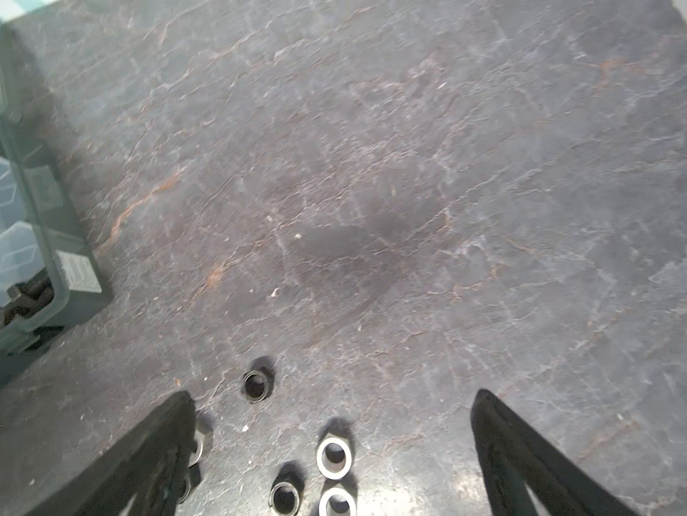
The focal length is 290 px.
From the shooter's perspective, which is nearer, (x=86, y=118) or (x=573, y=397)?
(x=573, y=397)

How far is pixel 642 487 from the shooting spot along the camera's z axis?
0.185 m

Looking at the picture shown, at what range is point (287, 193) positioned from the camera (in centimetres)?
24.7

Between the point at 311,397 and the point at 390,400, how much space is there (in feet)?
0.189

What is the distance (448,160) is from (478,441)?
7.70 inches

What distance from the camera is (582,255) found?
213 millimetres

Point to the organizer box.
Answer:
(44, 197)

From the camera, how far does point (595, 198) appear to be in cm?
21.9

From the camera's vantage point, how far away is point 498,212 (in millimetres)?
225

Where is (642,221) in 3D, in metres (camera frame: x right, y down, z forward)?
(0.213, -0.025, 0.213)

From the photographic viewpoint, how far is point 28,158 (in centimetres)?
24.0

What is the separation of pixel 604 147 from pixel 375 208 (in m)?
0.179

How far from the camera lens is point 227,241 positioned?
0.245m

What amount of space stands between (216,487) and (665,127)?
0.416 meters

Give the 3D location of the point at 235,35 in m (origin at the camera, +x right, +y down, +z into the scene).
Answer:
(-0.112, -0.216, 0.287)

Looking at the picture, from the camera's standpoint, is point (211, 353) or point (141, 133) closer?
point (211, 353)

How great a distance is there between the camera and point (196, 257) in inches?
9.67

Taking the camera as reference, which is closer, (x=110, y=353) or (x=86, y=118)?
(x=110, y=353)
